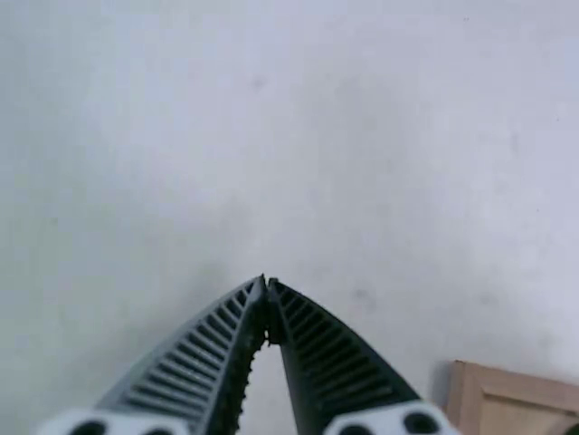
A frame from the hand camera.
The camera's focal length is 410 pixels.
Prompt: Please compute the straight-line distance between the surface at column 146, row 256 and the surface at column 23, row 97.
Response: 2.9 inches

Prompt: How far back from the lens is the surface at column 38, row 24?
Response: 6.1 inches

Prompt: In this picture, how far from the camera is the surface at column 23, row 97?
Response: 5.9 inches

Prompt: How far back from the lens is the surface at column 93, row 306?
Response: 5.4 inches

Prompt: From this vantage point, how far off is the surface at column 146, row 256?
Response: 5.6 inches

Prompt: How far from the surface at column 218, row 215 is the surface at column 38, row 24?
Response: 3.9 inches

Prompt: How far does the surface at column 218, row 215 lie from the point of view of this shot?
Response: 5.8 inches

